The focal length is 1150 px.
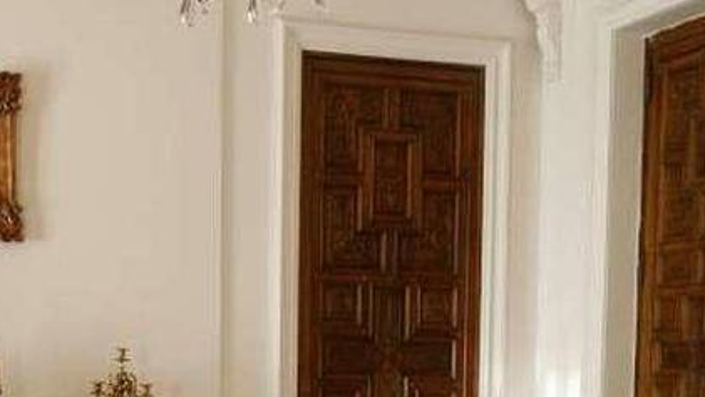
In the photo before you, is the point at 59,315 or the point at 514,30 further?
the point at 514,30

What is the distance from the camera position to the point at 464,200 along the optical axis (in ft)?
17.1

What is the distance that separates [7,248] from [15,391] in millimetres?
564

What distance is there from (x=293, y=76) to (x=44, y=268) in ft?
4.34

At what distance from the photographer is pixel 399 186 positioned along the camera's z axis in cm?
508

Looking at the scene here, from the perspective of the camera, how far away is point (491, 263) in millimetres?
5210

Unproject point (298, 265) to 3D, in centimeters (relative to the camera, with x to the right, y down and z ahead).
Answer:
(-23, 29, 488)

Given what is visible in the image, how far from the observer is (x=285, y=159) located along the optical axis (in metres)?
4.83

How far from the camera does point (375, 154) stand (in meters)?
5.05

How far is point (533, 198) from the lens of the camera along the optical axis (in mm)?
5307

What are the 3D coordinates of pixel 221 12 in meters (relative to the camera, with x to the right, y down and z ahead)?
(-0.55, -0.77, 4.77)

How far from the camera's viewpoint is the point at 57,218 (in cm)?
451

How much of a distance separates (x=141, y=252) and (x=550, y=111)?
196 cm

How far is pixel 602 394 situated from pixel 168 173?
2.02 metres

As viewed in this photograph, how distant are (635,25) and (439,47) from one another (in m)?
0.83

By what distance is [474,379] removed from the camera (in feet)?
17.0

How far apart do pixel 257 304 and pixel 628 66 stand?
1843 mm

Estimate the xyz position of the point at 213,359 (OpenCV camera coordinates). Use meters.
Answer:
(-0.58, 0.67, 4.71)

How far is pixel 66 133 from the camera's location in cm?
453
